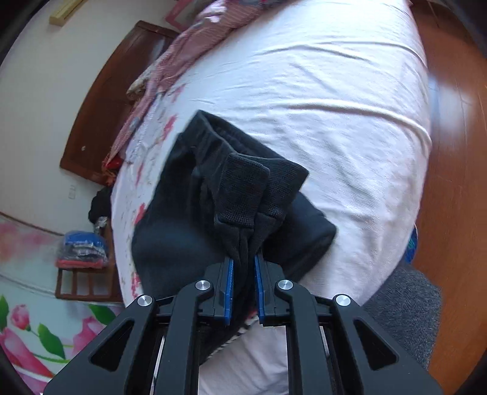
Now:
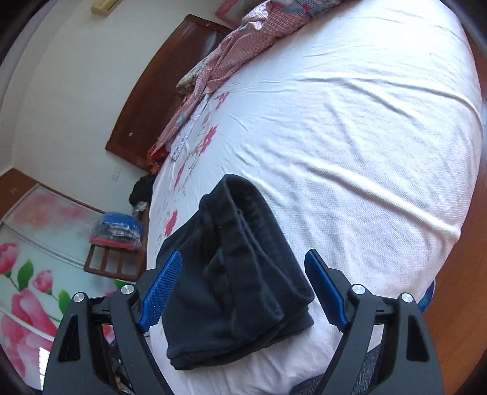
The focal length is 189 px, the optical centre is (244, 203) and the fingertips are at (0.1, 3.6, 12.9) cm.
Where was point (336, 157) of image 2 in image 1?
[311, 93]
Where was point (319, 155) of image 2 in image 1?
[295, 96]
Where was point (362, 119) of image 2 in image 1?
[327, 66]
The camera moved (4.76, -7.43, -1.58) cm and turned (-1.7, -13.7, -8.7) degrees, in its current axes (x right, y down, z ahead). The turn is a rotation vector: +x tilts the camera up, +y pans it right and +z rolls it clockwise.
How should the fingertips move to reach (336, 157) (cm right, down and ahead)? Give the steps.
Same point in image 1: (311, 93)
Lens distortion: too large to triangulate
Depth ≈ 17.8 cm
Right of the camera ≈ 9.7 cm
Down from the camera ≈ -4.9 cm
Offset = (right, down, depth) − fingertips = (9.7, -4.9, 17.8) − (0.1, 3.6, 12.9) = (9.6, -8.5, 4.9) cm
Between the fingers? no
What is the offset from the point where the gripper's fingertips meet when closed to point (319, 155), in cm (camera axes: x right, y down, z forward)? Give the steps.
Same point in image 1: (295, 96)
Lens distortion: too large to triangulate
Depth ≈ 19.8 cm
Right of the camera ≈ 8.5 cm
Down from the camera ≈ -5.5 cm
Offset = (right, down, depth) − fingertips = (8.5, -5.5, 19.8) − (0.1, 3.6, 12.9) = (8.4, -9.1, 6.9) cm
Between the fingers? no
